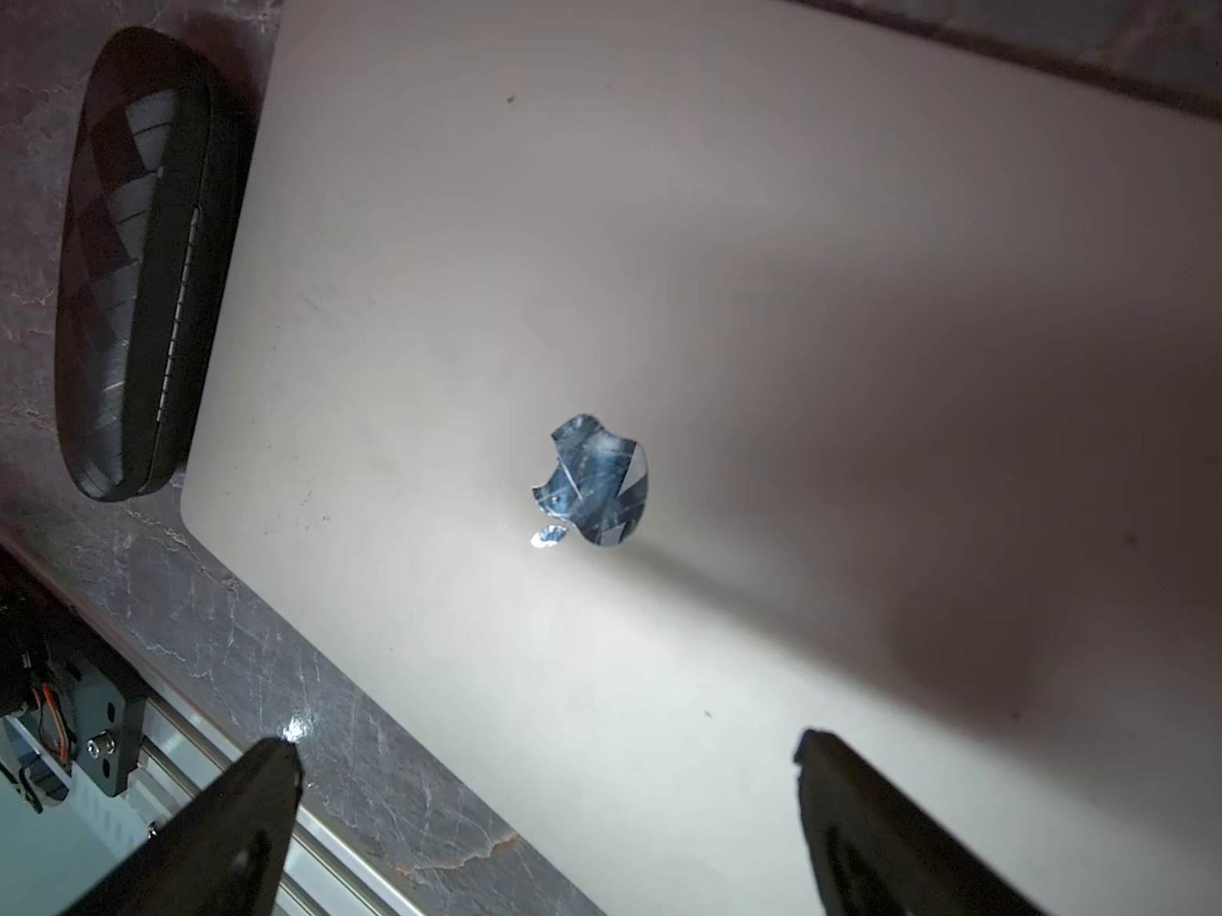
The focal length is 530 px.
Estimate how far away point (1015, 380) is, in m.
0.10
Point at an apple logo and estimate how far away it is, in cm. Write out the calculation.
Pixel: (592, 491)
Opposite edges: (568, 522), (620, 437)
Span in pixels = sqrt((620 - 568)^2 + (522 - 437)^2) = 100 px
Physical span: about 2.6 cm
Depth = focal length * physical span / span in pixels = 530 * 2.6 / 100 = 13.8 cm
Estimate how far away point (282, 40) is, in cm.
16.8
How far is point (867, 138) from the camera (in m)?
0.11
